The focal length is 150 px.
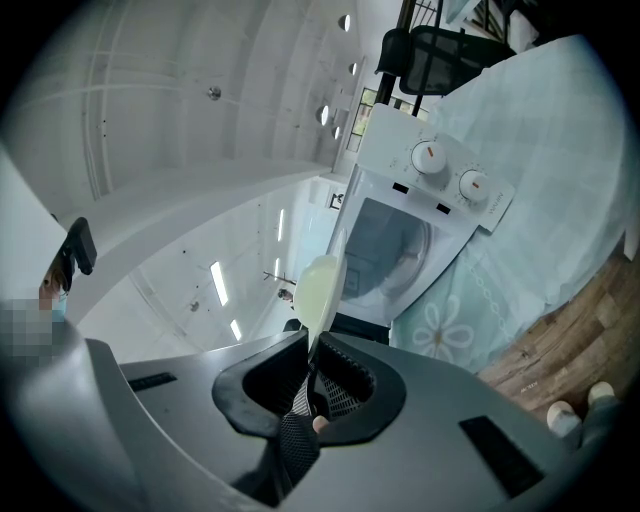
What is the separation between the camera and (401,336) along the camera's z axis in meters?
0.327

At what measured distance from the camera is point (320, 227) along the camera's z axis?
17.235 feet

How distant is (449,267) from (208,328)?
5.113 meters

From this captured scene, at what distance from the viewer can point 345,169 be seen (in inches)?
210.20

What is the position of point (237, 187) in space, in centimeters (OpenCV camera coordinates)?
(-89.5, -76.9, 147.6)

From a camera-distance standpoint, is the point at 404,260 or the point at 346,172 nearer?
the point at 404,260

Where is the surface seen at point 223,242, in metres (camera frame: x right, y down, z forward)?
(-2.393, -0.363, 3.452)

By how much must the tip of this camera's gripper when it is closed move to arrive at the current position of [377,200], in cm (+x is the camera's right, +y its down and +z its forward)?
(9.6, -13.8, 10.5)

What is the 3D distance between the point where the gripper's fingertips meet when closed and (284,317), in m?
5.816

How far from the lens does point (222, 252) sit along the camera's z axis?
3.506 meters

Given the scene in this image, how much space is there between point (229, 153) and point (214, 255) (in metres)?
2.319

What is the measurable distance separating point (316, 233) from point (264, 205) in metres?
2.020

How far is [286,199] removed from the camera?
496.7 centimetres

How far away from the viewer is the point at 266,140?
3.161 m

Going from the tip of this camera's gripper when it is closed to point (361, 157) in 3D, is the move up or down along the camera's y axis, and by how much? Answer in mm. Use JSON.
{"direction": "up", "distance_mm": 171}

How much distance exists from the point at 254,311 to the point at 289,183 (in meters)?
4.671

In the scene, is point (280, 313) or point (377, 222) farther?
point (280, 313)

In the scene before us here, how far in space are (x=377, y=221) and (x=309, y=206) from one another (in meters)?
4.912

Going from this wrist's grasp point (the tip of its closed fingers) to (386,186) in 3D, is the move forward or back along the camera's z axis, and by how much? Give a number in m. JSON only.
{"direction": "forward", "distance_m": 0.090}

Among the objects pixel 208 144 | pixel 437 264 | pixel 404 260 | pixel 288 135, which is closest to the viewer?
pixel 437 264

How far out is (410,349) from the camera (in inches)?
10.91

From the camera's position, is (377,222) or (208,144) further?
(208,144)

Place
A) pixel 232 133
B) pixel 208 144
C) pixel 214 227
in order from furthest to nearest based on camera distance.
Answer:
pixel 214 227 > pixel 232 133 > pixel 208 144

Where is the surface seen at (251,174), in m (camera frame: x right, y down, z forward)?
(-1.002, -1.238, 2.001)

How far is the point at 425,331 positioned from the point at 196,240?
11.908 ft

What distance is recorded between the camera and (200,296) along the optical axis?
305.0 cm

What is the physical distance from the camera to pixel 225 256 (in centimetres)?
365.0
